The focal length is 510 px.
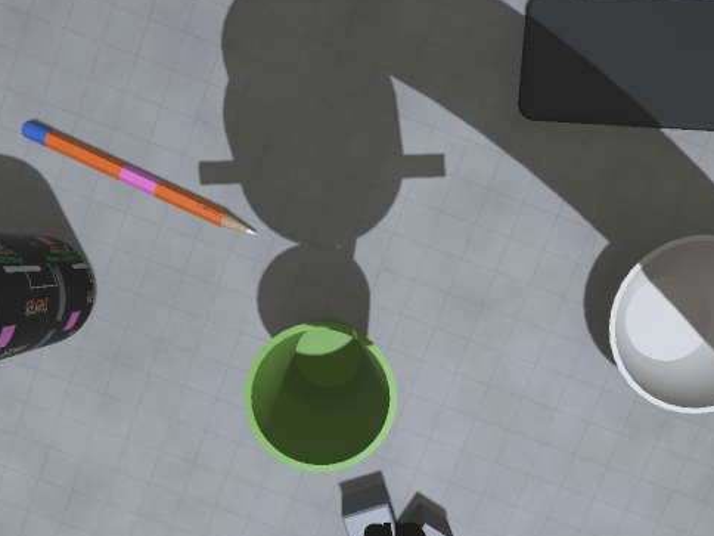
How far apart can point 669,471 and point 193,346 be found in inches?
12.01

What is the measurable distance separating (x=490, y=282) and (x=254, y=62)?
190 mm

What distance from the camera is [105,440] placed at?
30.7 cm

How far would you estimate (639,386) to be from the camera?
281 millimetres

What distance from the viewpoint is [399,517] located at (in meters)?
0.311

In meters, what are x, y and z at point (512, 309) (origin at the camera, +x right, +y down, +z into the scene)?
(0.094, 0.026, 0.309)

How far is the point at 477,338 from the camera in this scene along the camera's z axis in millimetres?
309

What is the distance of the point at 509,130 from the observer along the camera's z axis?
306 mm

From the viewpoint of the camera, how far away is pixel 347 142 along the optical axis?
0.304m

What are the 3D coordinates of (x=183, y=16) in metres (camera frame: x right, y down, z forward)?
(-0.101, -0.145, 0.301)

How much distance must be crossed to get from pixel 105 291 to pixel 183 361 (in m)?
0.063

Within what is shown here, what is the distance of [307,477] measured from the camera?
0.310 m

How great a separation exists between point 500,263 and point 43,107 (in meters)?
0.286

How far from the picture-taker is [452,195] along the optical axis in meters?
0.306
